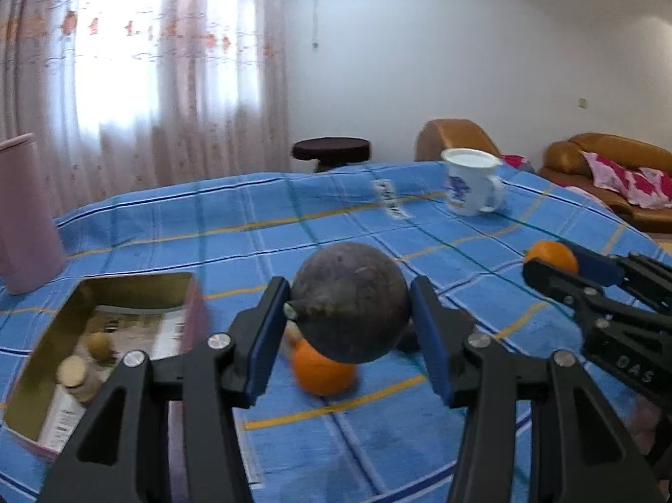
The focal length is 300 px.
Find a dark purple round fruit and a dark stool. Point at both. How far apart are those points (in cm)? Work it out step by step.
Dark purple round fruit: pixel (351, 309), depth: about 9.6 cm
Dark stool: pixel (331, 152), depth: about 211.7 cm
Difference across the image: about 44.7 cm
Depth difference = 211.7 - 9.6 = 202.1 cm
Distance = sqrt(difference across the image^2 + depth difference^2) = sqrt(44.7^2 + 202.1^2) = 207.0 cm
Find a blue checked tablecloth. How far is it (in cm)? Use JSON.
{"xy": [456, 265], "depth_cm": 33.4}
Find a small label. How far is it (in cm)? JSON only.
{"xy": [390, 199], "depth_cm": 51.2}
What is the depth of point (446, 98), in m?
2.36
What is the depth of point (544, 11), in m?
1.88
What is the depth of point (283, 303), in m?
0.10
